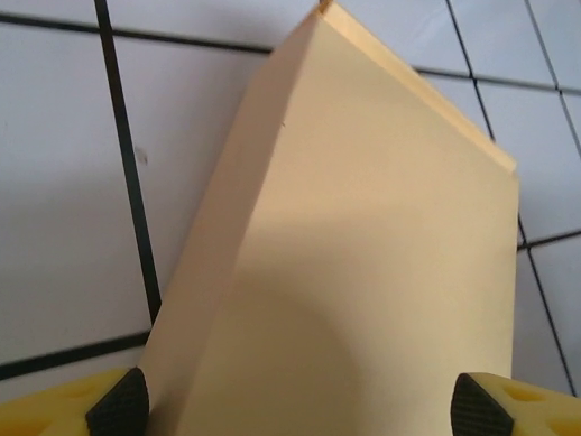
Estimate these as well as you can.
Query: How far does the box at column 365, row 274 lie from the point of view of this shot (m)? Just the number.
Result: 0.120
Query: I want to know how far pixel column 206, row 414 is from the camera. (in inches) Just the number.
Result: 3.4
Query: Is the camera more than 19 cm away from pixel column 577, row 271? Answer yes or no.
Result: Yes
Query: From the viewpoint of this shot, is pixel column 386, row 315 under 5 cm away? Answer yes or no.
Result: No
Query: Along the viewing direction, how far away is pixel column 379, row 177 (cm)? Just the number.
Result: 13.2
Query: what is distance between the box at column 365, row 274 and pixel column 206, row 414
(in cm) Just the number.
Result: 5.5
